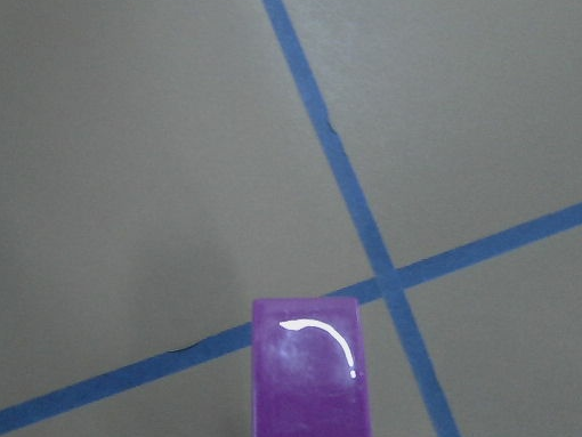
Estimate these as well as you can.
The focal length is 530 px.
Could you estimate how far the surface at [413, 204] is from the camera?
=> 256 mm
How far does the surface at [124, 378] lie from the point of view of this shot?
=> 230 mm
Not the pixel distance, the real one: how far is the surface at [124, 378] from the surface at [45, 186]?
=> 99 mm
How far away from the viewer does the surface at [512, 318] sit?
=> 242 mm
